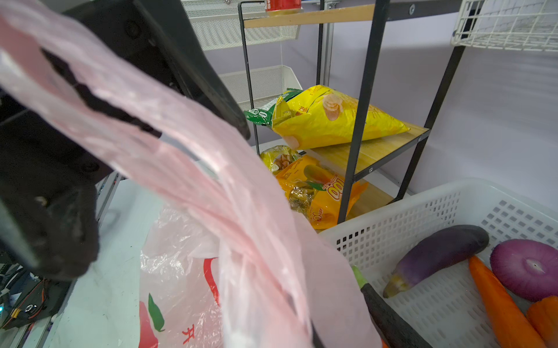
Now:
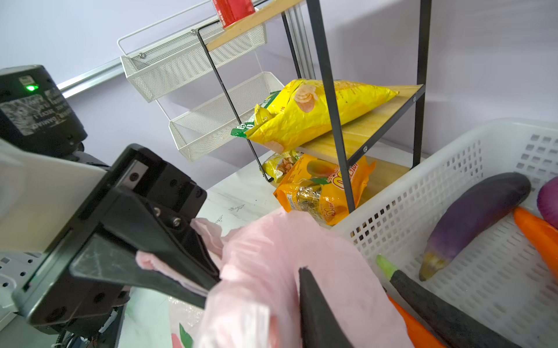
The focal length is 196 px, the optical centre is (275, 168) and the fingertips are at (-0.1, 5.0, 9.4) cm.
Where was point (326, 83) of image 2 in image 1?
[361, 101]
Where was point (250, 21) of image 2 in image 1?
[303, 17]
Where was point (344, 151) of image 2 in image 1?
[354, 167]
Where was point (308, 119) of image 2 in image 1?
[329, 127]
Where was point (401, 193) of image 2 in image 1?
[387, 218]
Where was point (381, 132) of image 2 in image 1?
[386, 159]
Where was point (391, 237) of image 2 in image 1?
[368, 253]
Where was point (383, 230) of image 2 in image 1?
[363, 245]
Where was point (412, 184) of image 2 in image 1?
[397, 213]
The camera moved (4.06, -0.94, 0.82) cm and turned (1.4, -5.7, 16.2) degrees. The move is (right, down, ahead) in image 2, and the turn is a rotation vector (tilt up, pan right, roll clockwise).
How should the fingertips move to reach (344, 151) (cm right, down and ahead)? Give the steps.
In image 1: (354, 167)
Lens distortion: small
With the camera's turn undone = (354, 167) rotated by (-1.4, 5.7, -16.2) degrees = (374, 146)
Disparity in x = 374 - 344 = 30 px
Pixels from centre = 374 - 275 = 99 px
Depth = (focal length * move right - pixels from centre * move ahead) / disparity = (196 * 4.06 - 99 * 0.82) / 30 = (795.76 - 81.18) / 30 = 714.58 / 30 = 23.8 cm
Right of the camera ~ 8.3 cm
Down from the camera ~ -1.9 cm
Offset = (right, down, depth) - fingertips = (8.3, -1.9, 23.8) - (-0.1, 5.0, 9.4) = (8.4, -6.9, 14.4) cm
Would closing now pinch that exact spot? no
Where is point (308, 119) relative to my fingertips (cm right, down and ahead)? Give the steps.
In image 1: (329, 127)
Lens distortion: small
With the camera's turn undone = (329, 127) rotated by (-1.4, 5.7, -16.2) degrees = (337, 114)
Disparity in x = 337 - 308 = 29 px
Pixels from centre = 337 - 275 = 62 px
Depth = (focal length * move right - pixels from centre * move ahead) / disparity = (196 * 4.06 - 62 * 0.82) / 29 = (795.76 - 50.84) / 29 = 744.92 / 29 = 25.7 cm
Right of the camera ~ 4.3 cm
Down from the camera ~ -6.0 cm
Offset = (right, down, depth) - fingertips = (4.3, -6.0, 25.7) - (-0.1, 5.0, 9.4) = (4.4, -11.0, 16.3) cm
Would closing now pinch that exact spot? no
